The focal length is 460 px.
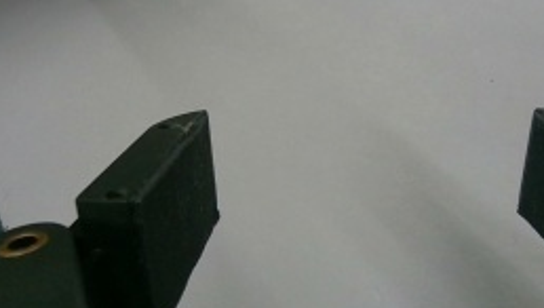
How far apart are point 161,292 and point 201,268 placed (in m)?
0.095

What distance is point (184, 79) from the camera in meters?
0.236

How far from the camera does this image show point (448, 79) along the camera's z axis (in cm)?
17.0

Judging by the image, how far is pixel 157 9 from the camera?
0.283 m

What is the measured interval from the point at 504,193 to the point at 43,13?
1.066 feet

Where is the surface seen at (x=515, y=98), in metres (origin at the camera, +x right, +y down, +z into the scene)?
(0.087, -0.020, 0.153)

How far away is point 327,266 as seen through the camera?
0.152 metres

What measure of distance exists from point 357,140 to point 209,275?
0.074m

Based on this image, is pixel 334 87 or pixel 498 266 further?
pixel 334 87

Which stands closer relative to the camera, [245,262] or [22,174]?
[245,262]

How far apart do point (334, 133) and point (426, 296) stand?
0.072 meters

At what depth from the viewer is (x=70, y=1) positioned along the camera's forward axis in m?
0.333

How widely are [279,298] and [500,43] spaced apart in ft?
0.415

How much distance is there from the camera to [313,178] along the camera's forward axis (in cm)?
17.3

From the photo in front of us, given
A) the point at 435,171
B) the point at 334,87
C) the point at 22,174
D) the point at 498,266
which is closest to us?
the point at 498,266

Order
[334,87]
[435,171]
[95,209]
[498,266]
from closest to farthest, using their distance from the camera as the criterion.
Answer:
[95,209] → [498,266] → [435,171] → [334,87]

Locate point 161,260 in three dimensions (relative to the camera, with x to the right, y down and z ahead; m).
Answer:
(-0.018, 0.018, 0.081)

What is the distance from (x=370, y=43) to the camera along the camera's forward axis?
197 millimetres

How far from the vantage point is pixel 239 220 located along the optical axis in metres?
0.178

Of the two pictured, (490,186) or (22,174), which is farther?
(22,174)

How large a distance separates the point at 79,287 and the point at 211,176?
0.148ft

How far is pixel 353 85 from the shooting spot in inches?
7.41

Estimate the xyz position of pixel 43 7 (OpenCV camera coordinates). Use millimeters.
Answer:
(-158, -103, 345)
